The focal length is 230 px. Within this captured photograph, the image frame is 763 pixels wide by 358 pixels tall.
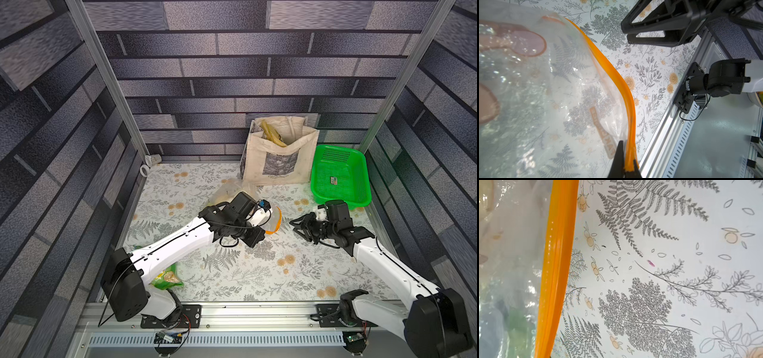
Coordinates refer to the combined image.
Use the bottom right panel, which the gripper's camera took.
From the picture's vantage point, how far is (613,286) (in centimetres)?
28.0

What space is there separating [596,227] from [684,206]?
10.8 cm

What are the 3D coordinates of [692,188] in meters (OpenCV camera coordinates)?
(0.049, -0.055, 0.180)

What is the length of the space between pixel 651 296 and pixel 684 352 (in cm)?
5.5

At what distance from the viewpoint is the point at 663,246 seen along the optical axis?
0.703 feet

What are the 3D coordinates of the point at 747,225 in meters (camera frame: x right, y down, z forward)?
(0.078, -0.027, 0.166)

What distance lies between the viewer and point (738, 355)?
0.671 feet

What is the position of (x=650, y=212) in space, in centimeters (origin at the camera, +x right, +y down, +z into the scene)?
(2.4, -4.7, 20.9)

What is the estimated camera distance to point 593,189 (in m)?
0.24

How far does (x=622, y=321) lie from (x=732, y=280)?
0.14 m

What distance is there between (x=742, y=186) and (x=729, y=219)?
21 millimetres

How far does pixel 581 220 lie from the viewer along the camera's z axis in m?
0.28

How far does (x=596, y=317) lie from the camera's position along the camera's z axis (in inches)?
12.90

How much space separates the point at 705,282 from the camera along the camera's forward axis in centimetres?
20.0

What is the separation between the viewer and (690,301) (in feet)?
0.71

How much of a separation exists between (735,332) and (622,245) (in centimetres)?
11.6

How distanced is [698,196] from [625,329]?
0.17 m

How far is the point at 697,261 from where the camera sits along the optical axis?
19.8 cm
